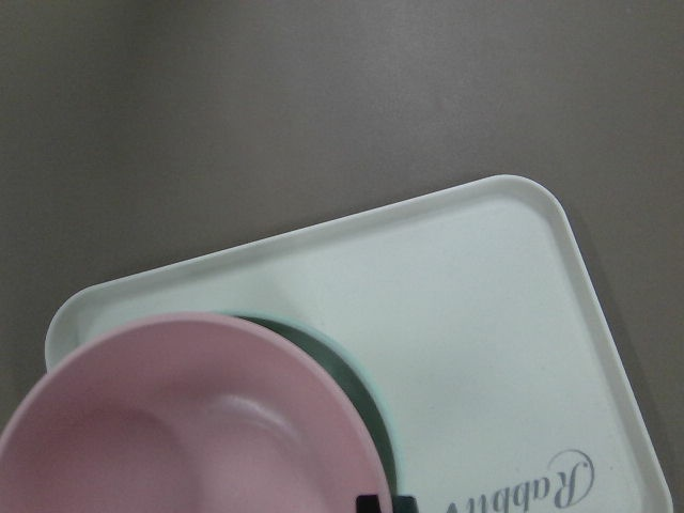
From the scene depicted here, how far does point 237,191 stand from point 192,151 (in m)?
0.040

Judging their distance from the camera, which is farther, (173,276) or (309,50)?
(309,50)

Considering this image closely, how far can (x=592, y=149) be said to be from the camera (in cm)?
30.4

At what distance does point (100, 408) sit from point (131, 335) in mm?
36

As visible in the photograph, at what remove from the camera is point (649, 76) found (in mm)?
311

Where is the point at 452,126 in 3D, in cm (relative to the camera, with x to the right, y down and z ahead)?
(6.8, -8.0, 31.0)

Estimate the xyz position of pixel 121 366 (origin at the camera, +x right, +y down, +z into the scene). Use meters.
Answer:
(-0.088, 0.044, 0.197)

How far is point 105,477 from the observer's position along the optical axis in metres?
0.200

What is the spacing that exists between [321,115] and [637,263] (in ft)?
0.691

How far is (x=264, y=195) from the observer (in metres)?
0.306

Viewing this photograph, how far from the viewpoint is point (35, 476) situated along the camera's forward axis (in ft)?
0.608

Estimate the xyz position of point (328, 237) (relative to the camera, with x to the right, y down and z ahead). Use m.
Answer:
(-0.009, -0.010, 0.297)

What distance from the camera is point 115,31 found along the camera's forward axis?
0.330 metres

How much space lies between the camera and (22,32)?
0.333 m

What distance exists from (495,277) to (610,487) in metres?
0.129

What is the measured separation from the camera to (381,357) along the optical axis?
28.5 cm

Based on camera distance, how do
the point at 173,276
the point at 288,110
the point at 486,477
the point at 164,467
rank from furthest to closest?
the point at 288,110 → the point at 173,276 → the point at 486,477 → the point at 164,467

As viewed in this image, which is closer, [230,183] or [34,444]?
[34,444]

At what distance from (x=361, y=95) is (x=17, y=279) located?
242mm

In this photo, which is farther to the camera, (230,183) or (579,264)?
(230,183)

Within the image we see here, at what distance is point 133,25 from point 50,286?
18.0 cm

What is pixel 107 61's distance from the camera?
0.326 meters

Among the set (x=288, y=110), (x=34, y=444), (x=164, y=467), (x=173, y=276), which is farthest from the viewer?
(x=288, y=110)
